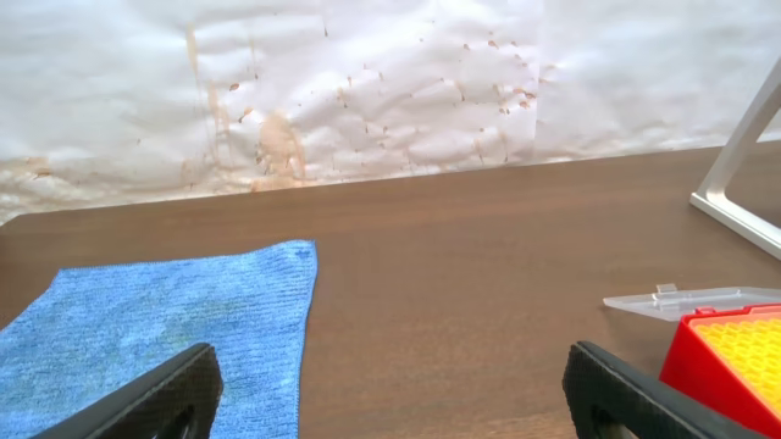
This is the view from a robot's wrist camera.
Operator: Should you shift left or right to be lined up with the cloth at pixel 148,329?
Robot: With respect to the fingers, the cloth at pixel 148,329 is located on the left.
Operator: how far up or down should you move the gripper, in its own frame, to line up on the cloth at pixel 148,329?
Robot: The up/down move of the end effector in its own frame that lines it up with the cloth at pixel 148,329 is 18.0 centimetres down.
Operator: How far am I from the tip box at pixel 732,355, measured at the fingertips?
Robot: The tip box at pixel 732,355 is located 24.8 centimetres from the end effector's fingertips.
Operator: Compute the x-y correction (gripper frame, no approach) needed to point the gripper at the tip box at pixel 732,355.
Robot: The sideways and vertical offset from the gripper's axis to the tip box at pixel 732,355 is 19.8 centimetres to the right and 9.8 centimetres down.
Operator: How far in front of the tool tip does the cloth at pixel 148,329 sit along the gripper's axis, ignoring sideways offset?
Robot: For the fingertips to be even with the cloth at pixel 148,329, the arm must advance 19.6 centimetres.
